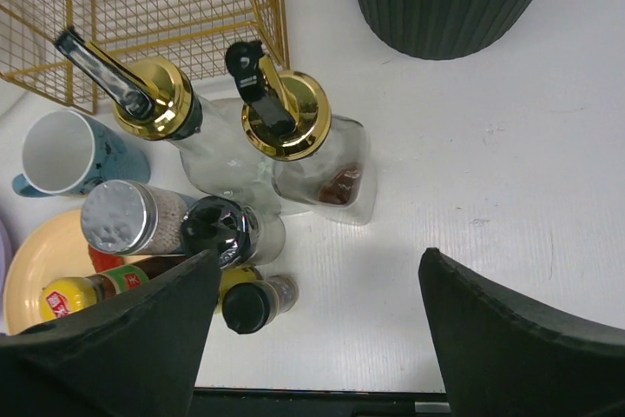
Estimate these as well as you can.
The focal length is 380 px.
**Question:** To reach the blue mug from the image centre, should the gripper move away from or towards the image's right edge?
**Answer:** Away from.

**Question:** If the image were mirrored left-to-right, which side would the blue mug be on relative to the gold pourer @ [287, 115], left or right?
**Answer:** Right.

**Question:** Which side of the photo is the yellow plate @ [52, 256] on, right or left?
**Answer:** Left.

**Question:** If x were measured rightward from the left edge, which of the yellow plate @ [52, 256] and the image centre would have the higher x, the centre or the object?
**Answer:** The centre.

